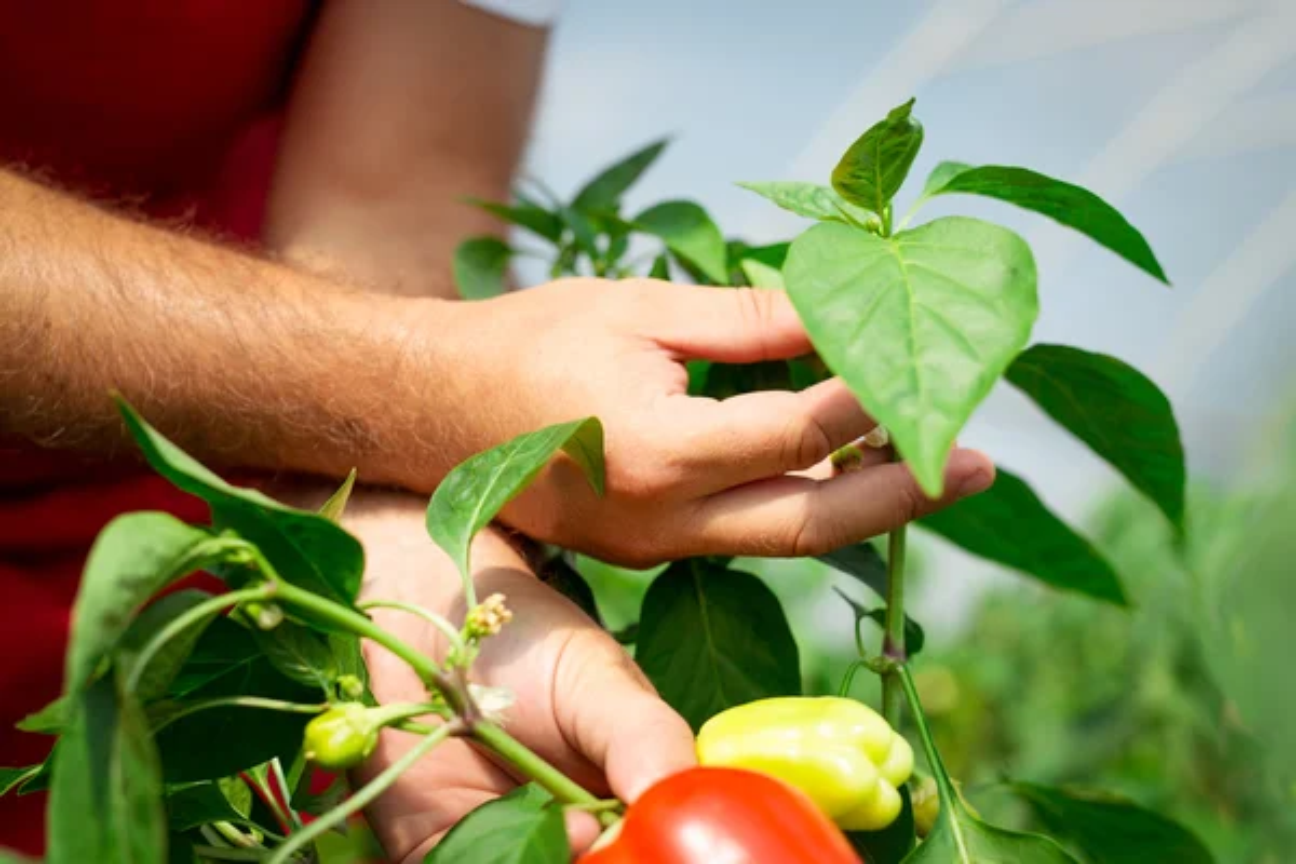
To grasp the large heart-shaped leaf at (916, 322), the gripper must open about 6.9 centimeters.
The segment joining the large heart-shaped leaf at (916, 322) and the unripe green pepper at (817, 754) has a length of 14.3 centimeters.
